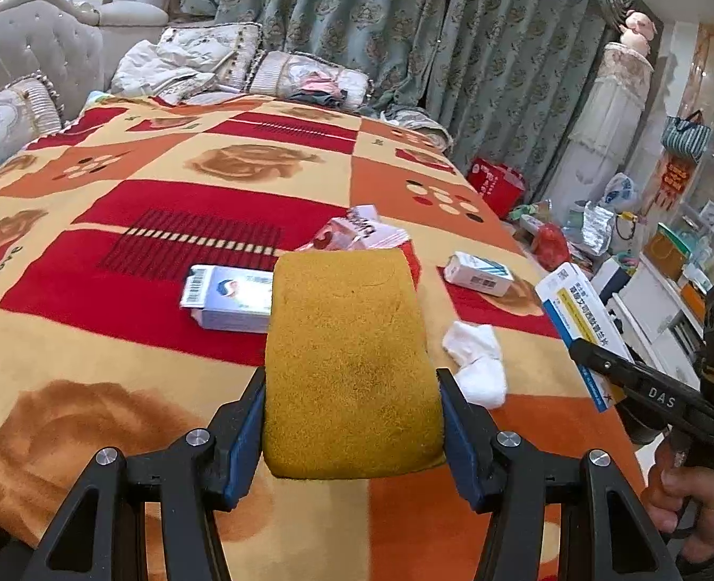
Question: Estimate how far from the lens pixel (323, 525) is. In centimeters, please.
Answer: 13.6 cm

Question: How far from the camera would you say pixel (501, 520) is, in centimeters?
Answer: 5.0 cm

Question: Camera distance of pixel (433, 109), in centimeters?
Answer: 185.4 cm

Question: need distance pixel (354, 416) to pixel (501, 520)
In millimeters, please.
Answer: 59 mm

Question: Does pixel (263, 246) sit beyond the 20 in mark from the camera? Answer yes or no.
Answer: no

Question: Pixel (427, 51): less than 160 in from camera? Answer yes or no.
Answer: yes

